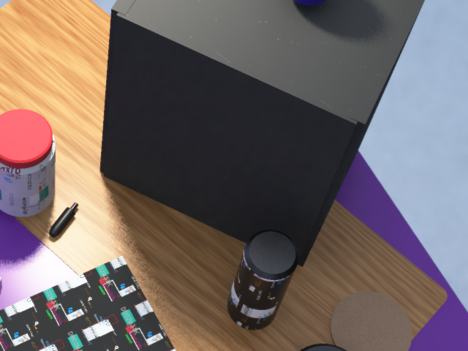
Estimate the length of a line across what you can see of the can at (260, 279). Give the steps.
Real size ~ 5.1 cm
Edge pixels: (237, 271), (286, 288)
Size in pixels = sqrt((286 - 237)**2 + (288 - 271)**2) = 52 px
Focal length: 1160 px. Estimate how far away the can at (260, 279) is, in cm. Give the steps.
Depth = focal length * real size / size in pixels = 1160 * 5.1 / 52 = 113.8 cm
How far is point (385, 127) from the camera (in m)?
2.322
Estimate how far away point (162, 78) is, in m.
1.072
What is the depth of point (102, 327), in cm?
117.1
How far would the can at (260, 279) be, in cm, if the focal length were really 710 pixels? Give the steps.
Depth = focal length * real size / size in pixels = 710 * 5.1 / 52 = 69.6 cm
